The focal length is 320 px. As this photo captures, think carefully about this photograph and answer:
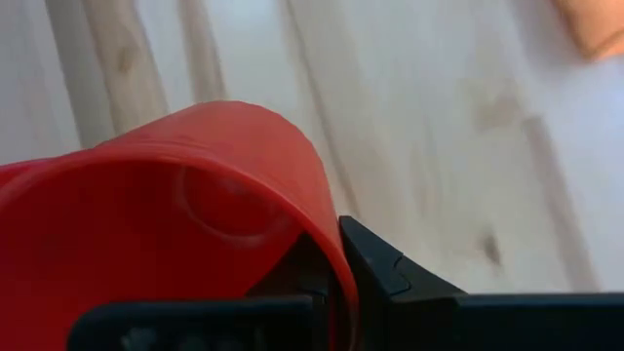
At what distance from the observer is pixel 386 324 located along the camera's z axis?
0.063 metres

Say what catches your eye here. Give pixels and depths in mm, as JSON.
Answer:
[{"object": "red mug", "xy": [167, 224], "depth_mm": 135}]

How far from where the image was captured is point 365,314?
0.245ft

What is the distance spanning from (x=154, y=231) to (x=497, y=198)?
0.610 ft

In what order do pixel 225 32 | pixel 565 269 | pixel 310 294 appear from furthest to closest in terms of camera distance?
1. pixel 225 32
2. pixel 565 269
3. pixel 310 294

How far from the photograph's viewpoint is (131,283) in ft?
0.375

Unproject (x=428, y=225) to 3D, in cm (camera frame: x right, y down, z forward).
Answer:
(7.3, 3.1, 19.4)

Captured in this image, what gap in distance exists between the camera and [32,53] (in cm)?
18.5

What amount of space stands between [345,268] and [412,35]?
176mm

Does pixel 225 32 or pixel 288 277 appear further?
pixel 225 32

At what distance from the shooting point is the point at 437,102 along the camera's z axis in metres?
0.194

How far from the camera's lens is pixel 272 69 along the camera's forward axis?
0.211 m

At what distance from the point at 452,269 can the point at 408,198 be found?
51mm

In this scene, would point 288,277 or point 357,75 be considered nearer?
point 288,277

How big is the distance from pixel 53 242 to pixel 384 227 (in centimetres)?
16.2

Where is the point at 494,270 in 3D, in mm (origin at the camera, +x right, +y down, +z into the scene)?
(111, 57, 188)

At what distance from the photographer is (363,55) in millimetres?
201

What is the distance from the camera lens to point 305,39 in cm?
20.7
